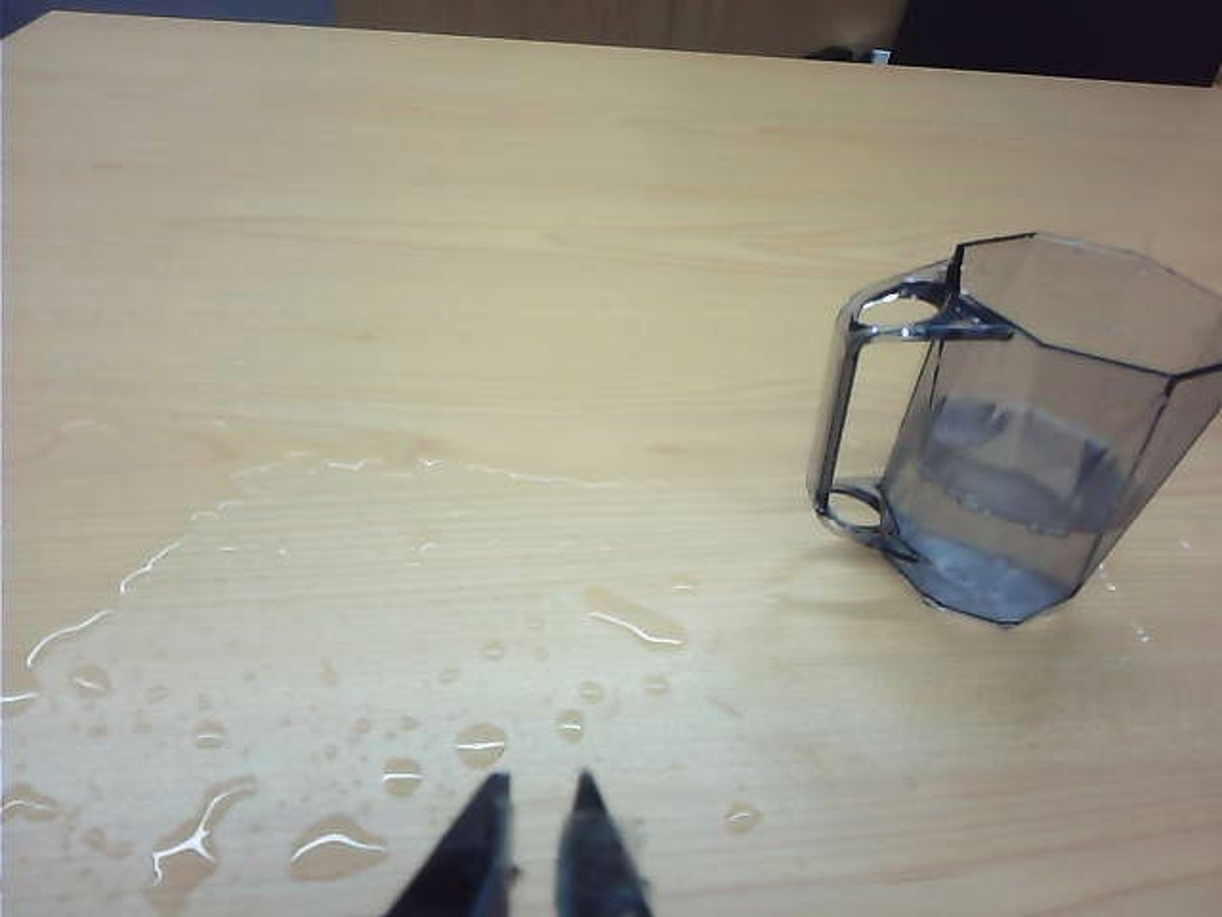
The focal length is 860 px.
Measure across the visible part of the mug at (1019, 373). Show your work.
Physical size ≈ 12.0 cm
Edge pixels: (882, 552), (1117, 248)
Size in the image = √((1117 − 882)² + (552 − 248)²) = 384 px
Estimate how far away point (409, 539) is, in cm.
29.5
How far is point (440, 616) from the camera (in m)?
0.27
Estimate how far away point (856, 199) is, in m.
0.58
